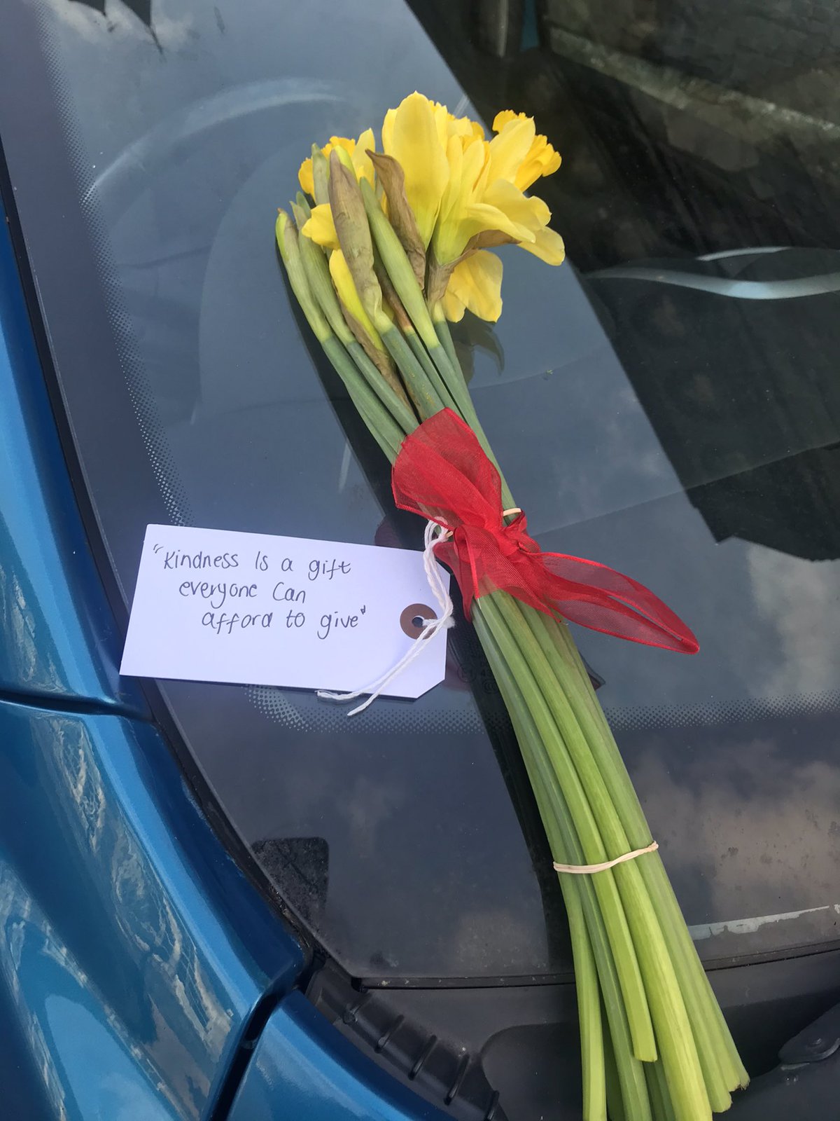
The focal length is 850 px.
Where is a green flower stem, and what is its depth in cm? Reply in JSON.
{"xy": [638, 836], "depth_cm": 28.9}
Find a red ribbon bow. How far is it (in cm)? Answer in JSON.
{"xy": [509, 551], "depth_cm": 30.3}
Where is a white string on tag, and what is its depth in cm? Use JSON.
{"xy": [425, 625], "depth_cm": 33.2}
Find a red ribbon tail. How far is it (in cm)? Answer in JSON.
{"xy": [614, 603], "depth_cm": 30.0}
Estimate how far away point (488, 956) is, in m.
0.29
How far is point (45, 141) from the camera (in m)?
0.36
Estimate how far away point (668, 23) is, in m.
0.44
